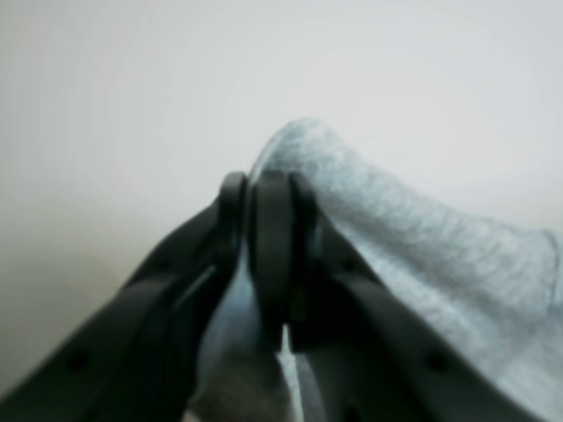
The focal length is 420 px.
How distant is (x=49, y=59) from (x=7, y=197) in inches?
7.41

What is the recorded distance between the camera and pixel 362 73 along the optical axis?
522 millimetres

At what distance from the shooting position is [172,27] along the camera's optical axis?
1.618ft

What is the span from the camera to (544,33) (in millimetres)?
516

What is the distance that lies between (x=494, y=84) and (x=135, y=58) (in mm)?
435

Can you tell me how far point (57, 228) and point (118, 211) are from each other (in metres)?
0.088

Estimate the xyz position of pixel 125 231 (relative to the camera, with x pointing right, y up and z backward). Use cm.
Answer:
(-21.5, -2.8, -56.7)

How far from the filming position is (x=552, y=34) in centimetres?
51.6

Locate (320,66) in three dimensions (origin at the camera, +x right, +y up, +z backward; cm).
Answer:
(4.6, 17.4, -51.8)

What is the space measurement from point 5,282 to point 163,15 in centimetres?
42.7

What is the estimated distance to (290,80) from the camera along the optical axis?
1.700 feet

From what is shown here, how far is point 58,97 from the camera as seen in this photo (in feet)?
1.636

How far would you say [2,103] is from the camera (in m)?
0.497

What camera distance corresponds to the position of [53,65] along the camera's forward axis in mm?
487

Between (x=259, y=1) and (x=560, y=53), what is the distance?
36.5cm

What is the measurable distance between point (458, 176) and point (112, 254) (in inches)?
18.83

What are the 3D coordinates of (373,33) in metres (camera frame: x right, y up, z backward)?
(0.108, 0.209, -0.509)

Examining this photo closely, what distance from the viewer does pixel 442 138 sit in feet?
1.791
